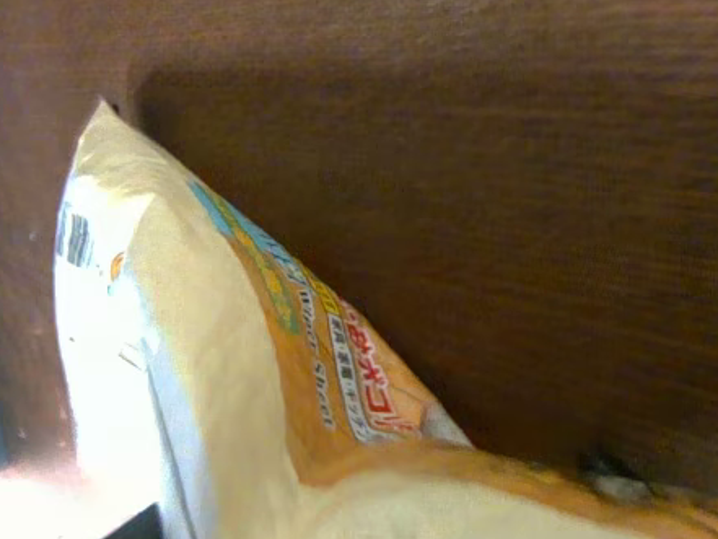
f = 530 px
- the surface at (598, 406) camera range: 9.3 centimeters
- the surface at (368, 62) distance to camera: 11.5 centimeters
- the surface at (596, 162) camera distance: 8.6 centimeters
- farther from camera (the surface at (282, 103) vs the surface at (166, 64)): the surface at (166, 64)
